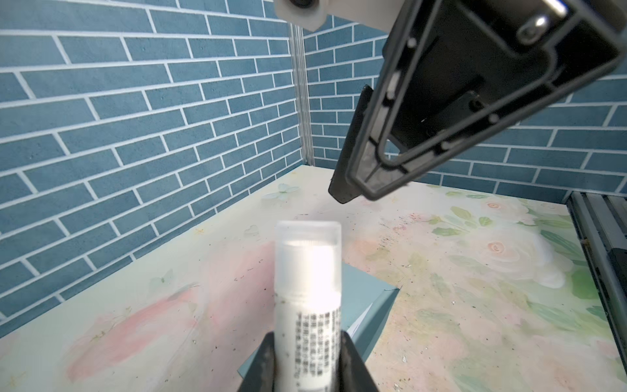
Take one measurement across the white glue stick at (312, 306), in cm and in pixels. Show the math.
Physical span ≈ 2.2 cm
Opposite edges: (275, 306), (340, 306)
Span in the image = 340 − 275 = 65 px
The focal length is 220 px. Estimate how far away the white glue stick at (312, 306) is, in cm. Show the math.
Distance from the camera = focal length × physical span / span in the image = 220 × 2.2 / 65 = 7.4 cm
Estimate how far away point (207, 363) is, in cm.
28.1
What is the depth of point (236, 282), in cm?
39.1
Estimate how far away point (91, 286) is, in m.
0.45
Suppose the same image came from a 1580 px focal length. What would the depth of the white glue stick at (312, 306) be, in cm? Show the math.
Distance from the camera = focal length × physical span / span in the image = 1580 × 2.2 / 65 = 53.5 cm
